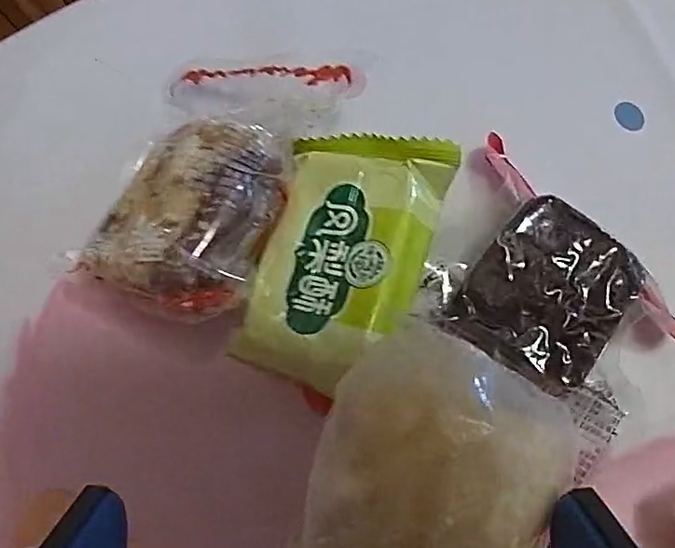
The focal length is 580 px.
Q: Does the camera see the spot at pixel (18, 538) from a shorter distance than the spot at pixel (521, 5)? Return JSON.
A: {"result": true}
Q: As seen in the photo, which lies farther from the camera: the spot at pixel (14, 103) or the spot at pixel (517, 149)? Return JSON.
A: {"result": "spot at pixel (14, 103)"}
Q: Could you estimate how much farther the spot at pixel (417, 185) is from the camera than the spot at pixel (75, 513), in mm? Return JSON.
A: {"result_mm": 42}
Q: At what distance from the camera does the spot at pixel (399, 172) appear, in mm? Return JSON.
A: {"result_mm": 134}
